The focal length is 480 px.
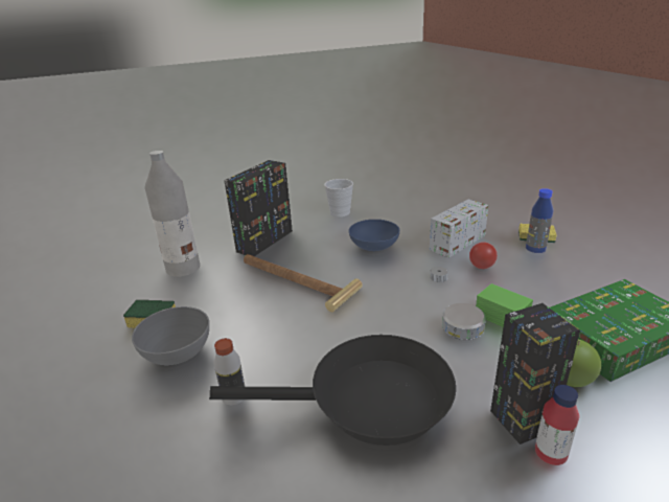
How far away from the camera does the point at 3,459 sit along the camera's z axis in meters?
0.762

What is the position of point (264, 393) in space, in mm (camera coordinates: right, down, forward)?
(-113, 232, 784)

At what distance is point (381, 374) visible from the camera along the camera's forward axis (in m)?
0.881

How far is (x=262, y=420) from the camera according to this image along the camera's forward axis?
80.6 centimetres

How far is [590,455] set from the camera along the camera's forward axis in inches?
28.31

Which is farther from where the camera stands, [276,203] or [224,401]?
[276,203]

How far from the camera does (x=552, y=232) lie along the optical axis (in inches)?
50.60

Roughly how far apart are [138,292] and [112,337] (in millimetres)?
171

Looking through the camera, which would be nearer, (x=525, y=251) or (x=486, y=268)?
(x=486, y=268)

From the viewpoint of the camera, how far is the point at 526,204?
151.0 cm

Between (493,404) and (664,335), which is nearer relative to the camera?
(493,404)

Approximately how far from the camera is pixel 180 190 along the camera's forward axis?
1.144 m

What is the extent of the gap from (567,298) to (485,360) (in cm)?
29.7

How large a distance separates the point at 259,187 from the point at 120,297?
432 millimetres

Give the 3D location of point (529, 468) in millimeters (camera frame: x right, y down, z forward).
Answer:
(285, 317, 706)

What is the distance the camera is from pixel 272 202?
4.294 ft

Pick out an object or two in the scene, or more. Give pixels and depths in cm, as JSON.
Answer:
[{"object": "bottle", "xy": [228, 366], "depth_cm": 80.0}, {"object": "block", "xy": [500, 303], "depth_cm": 97.7}, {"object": "pan", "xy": [371, 389], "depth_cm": 85.0}, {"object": "box", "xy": [458, 227], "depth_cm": 122.4}]

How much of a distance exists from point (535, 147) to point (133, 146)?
1.811 m
